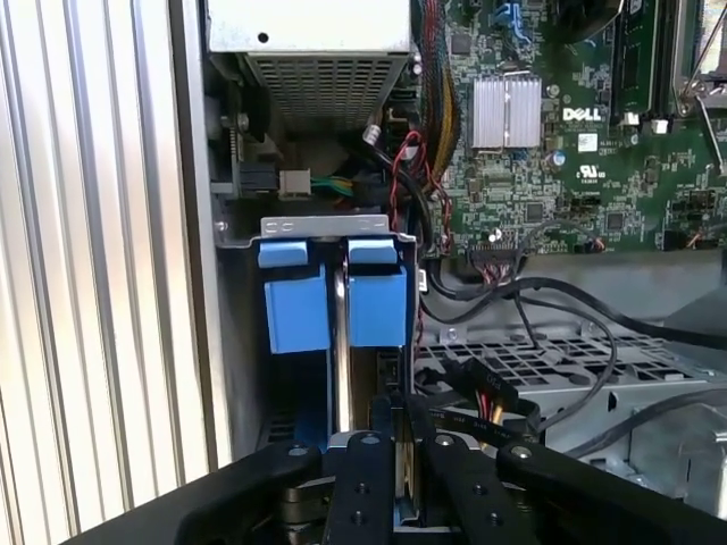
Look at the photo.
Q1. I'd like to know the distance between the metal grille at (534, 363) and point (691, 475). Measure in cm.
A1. roughly 9.5 centimeters

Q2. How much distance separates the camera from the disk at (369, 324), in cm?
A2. roughly 16.2 centimeters

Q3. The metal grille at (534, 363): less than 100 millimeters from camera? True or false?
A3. false

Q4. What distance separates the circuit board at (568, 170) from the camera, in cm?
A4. roughly 29.9 centimeters

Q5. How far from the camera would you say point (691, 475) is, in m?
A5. roughly 0.200 meters

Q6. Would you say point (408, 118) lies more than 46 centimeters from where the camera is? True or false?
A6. false

